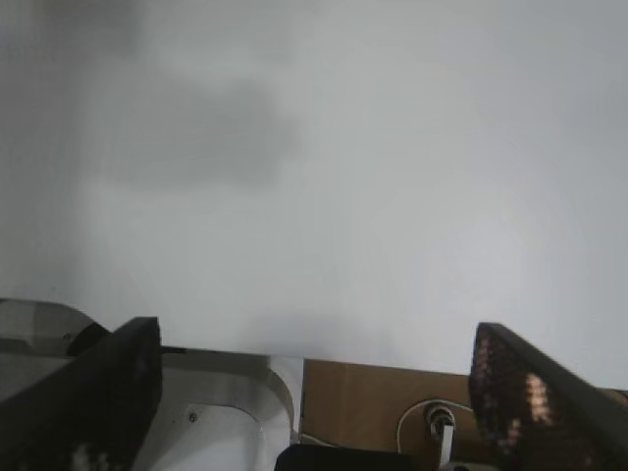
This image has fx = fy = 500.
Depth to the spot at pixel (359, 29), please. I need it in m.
0.328 m.

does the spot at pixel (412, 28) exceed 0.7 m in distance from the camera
No.

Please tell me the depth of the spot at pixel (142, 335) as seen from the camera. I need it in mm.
108 mm.

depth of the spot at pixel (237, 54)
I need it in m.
0.331 m.

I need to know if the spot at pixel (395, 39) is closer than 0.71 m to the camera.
Yes.

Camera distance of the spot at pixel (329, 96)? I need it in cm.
32.4 cm.

